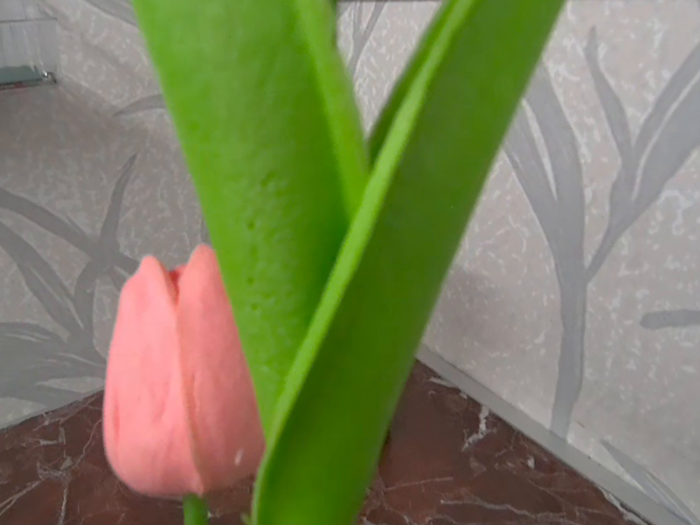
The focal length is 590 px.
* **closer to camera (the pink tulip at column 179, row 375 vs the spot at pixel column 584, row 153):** The pink tulip at column 179, row 375.
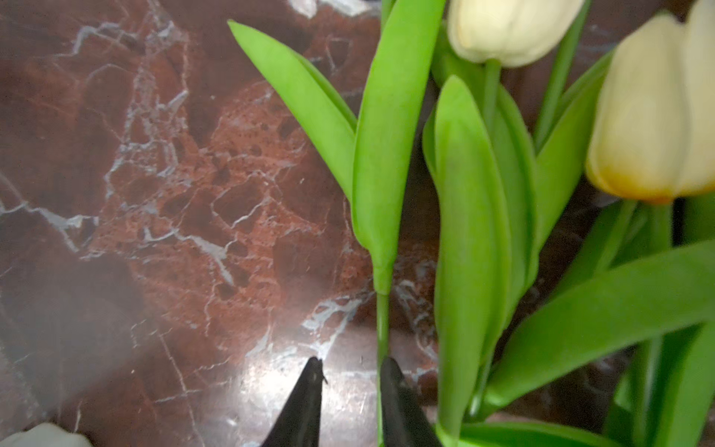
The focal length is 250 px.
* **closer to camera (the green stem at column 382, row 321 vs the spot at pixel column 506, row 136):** The spot at pixel column 506, row 136.
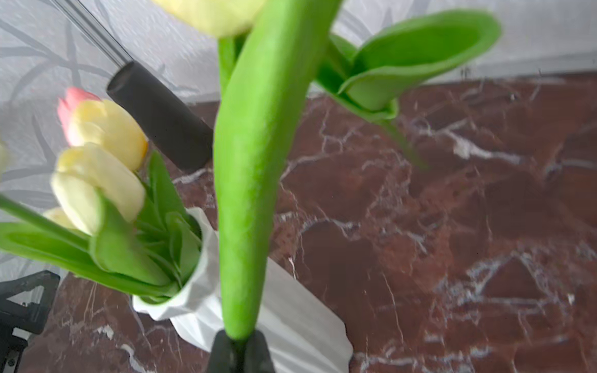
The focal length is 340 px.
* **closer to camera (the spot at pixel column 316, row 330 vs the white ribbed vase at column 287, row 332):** The white ribbed vase at column 287, row 332.
